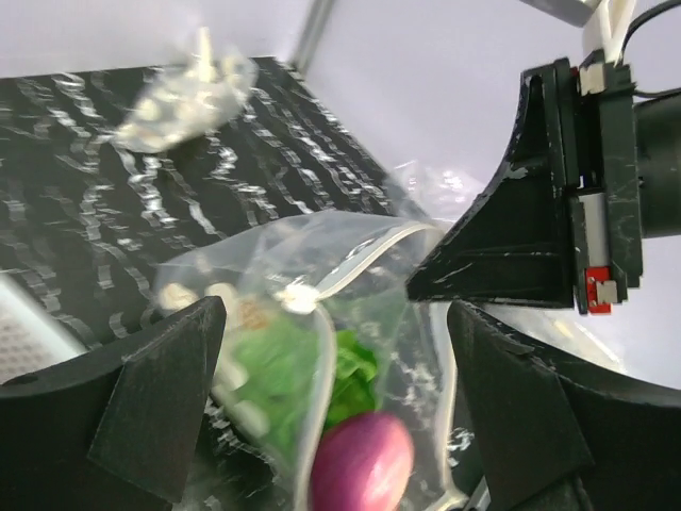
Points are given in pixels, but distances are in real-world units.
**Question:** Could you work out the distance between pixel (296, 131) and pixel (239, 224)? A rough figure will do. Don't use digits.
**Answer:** nine inches

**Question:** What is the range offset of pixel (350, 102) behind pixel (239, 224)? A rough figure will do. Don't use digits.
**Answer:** eleven inches

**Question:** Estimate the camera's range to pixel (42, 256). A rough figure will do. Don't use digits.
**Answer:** sixteen inches

